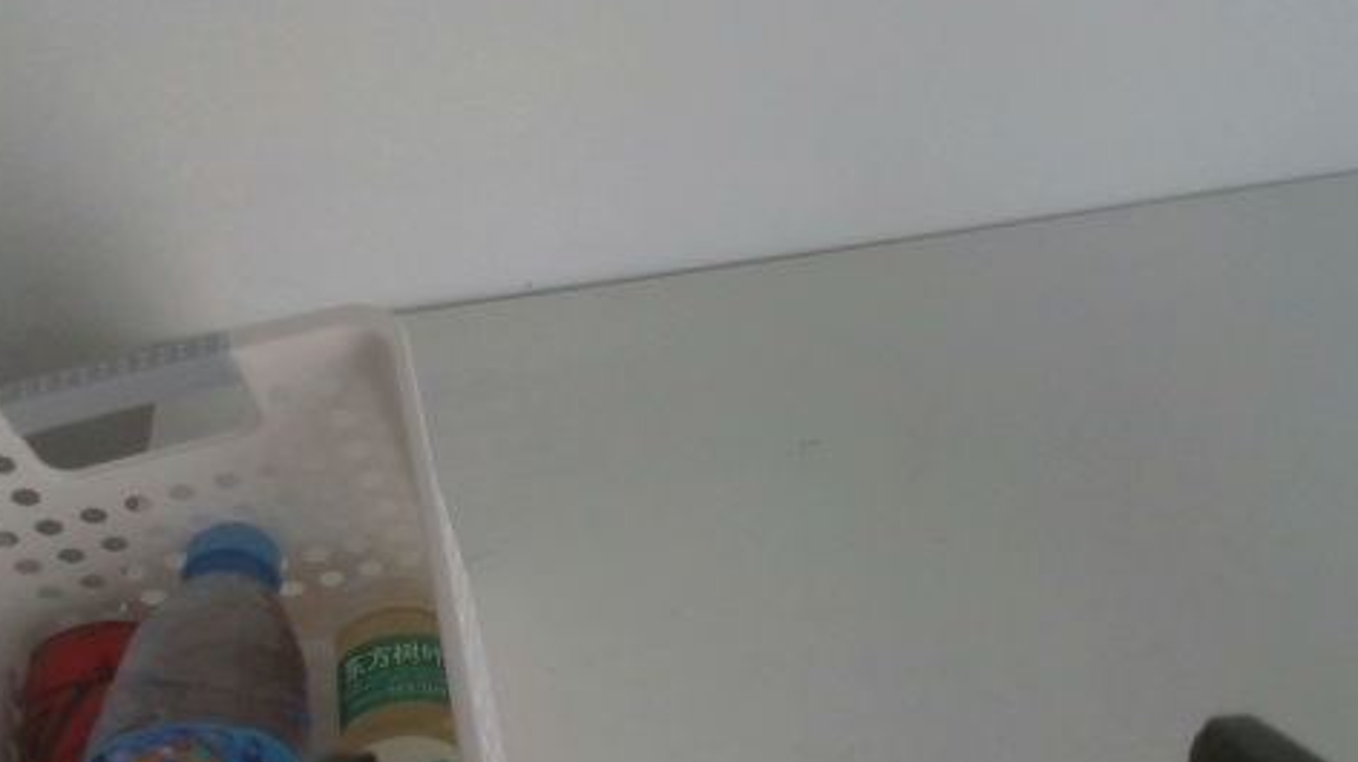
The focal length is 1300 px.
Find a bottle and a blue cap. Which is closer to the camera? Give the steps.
Bottle: at (197, 749), depth ~ 36.9 cm
Blue cap: at (228, 550), depth ~ 45.1 cm
Comparison: 36.9 < 45.1
Closer: bottle
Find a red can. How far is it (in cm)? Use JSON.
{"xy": [76, 662], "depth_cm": 45.4}
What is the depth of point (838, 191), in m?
0.605
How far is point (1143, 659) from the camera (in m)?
0.484
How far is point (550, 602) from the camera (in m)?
0.520
